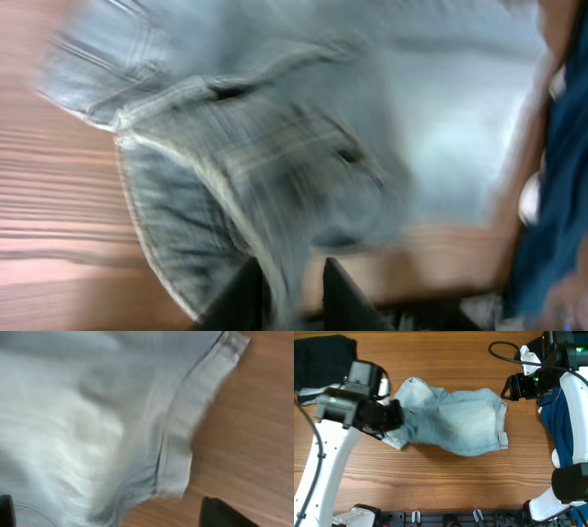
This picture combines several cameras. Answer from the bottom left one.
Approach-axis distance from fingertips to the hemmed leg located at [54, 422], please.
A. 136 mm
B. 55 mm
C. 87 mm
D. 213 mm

D

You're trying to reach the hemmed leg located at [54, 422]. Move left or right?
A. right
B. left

B

